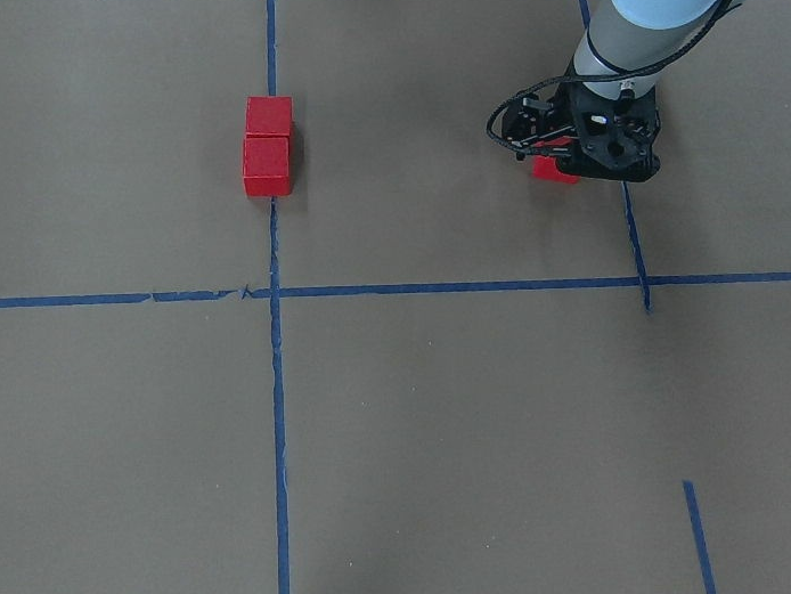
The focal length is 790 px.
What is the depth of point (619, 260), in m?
0.871
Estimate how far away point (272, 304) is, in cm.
82.5
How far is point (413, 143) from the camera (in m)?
0.918
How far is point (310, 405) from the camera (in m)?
0.786
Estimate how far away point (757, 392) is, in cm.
81.5
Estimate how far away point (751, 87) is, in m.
0.969
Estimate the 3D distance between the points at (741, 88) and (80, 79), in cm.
80.2
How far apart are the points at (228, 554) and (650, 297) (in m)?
0.509
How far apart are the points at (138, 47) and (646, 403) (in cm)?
69.9
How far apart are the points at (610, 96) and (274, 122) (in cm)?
35.1
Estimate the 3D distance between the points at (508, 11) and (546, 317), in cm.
40.0
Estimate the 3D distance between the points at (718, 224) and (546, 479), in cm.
35.5
